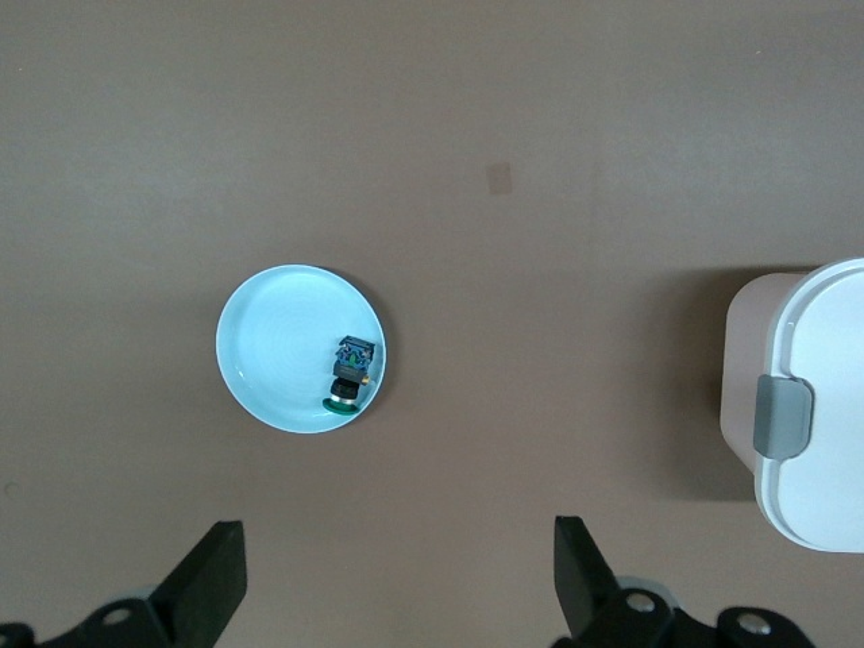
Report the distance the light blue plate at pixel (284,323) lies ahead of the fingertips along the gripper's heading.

roughly 40.9 centimetres

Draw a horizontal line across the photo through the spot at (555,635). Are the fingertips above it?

yep

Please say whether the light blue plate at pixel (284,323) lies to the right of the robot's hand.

nope

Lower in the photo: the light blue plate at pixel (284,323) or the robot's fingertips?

the robot's fingertips

